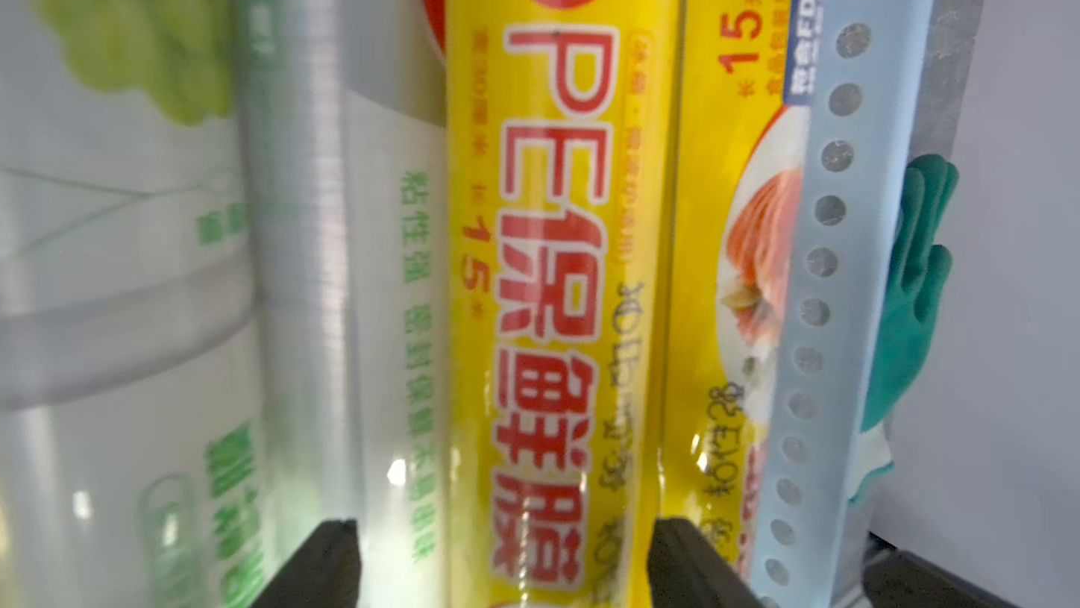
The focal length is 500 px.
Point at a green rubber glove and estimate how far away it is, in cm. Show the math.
Location: (919, 270)
Opposite edges: (896, 402), (939, 155)
Apparent span = sqrt((939 - 896)^2 + (402 - 155)^2) = 251 px
Real span: about 16.6 cm
Depth = focal length * real span / apparent span = 500 * 16.6 / 251 = 33.1 cm
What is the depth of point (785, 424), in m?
0.15
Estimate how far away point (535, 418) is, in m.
0.09
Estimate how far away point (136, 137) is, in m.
0.08
